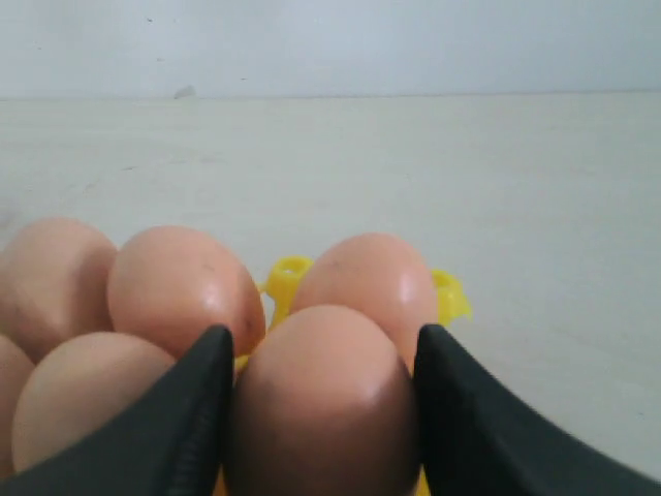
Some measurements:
you're the gripper. is the held egg at (x=322, y=414) less than 2 inches from your fingertips?
Yes.
